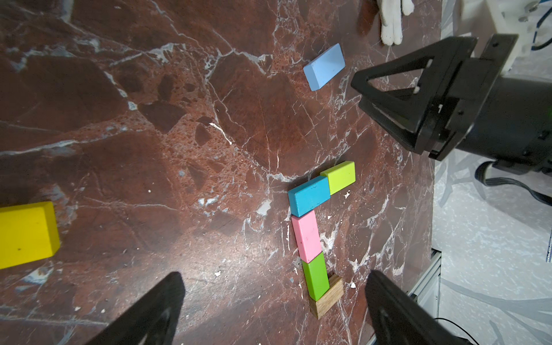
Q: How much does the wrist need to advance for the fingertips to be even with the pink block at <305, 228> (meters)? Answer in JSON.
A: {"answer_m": 0.125}
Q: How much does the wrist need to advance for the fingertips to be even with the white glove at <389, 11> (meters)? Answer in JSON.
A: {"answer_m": 0.341}
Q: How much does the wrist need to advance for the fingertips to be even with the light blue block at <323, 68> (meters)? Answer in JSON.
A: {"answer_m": 0.202}
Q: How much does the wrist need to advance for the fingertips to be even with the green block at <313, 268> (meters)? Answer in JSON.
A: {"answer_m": 0.113}
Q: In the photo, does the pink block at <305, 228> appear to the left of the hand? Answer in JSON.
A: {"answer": false}
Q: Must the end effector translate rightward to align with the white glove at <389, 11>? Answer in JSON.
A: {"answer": true}
